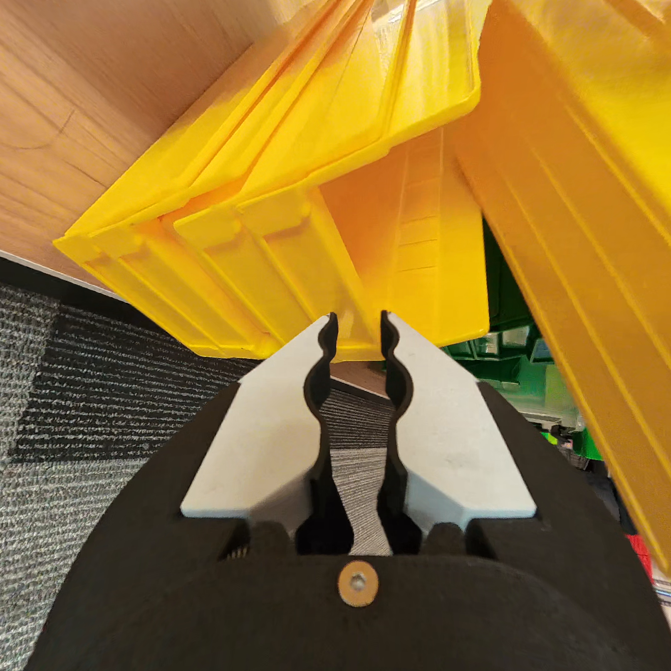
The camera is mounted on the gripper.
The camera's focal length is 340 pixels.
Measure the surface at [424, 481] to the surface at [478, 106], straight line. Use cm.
23.4 centimeters
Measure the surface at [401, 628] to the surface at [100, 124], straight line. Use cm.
26.8 centimeters
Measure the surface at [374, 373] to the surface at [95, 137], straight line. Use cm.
46.3 centimeters
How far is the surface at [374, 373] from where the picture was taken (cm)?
58.0 centimeters
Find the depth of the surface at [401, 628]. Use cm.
4.2 centimeters
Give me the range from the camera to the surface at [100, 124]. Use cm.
20.8 centimeters
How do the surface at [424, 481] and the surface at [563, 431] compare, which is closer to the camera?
the surface at [424, 481]
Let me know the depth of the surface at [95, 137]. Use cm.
20.6 centimeters
